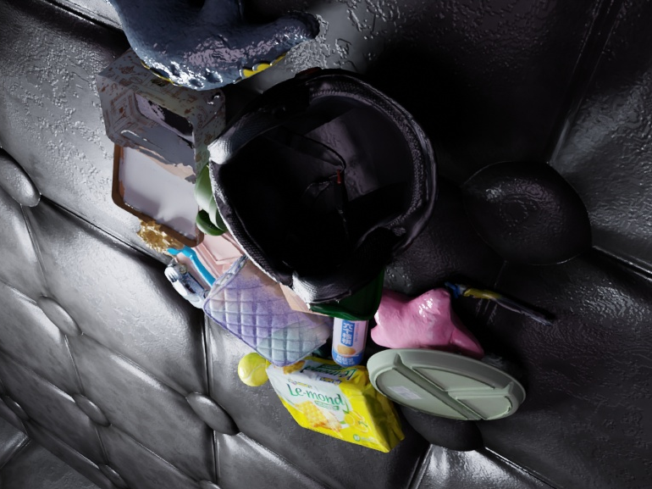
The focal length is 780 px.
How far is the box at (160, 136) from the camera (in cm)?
116.2
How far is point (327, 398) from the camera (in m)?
1.30
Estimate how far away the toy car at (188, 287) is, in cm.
140.7
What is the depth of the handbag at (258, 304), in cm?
127.0
